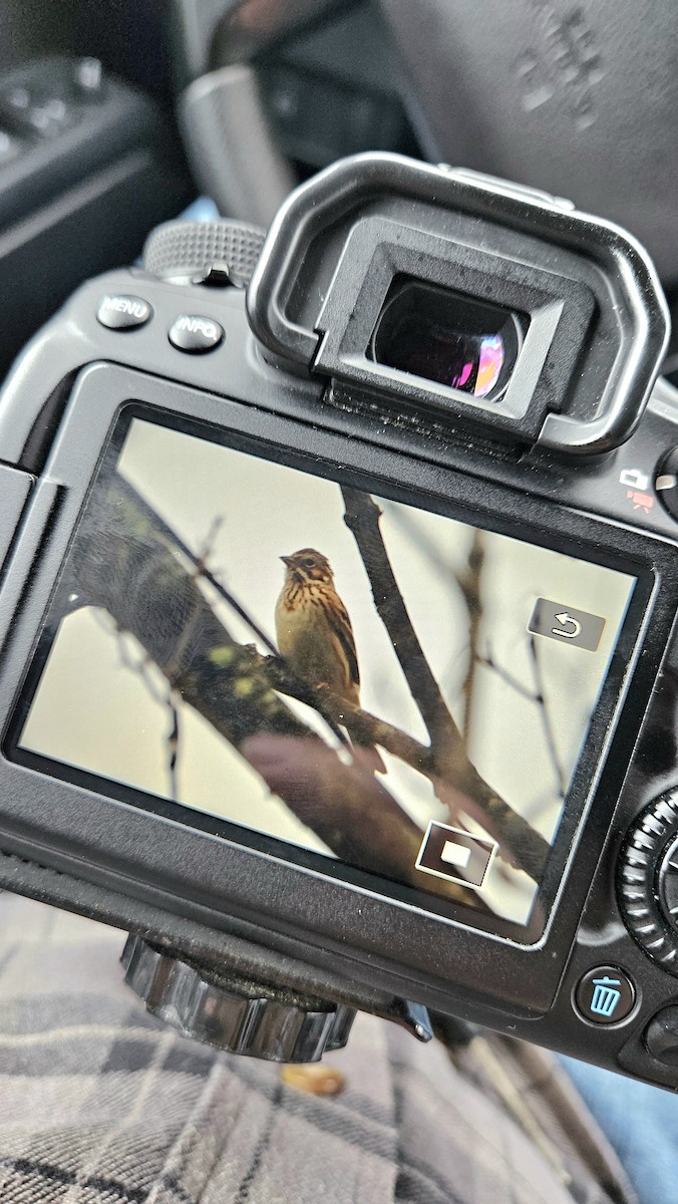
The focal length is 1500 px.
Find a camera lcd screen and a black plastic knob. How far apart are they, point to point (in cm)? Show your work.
Camera lcd screen: pixel (328, 670), depth ≈ 17.0 cm
Black plastic knob: pixel (234, 1007), depth ≈ 17.0 cm
Offset in the image plane ≈ 4.0 cm
Depth offset = 17.0 - 17.0 = 0.0 cm
Distance = √(offset in the image plane² + depth offset²) = √(4.0² + 0.0²) = 4.0 cm
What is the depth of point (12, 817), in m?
0.17
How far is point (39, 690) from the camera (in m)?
0.17
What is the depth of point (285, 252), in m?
0.17
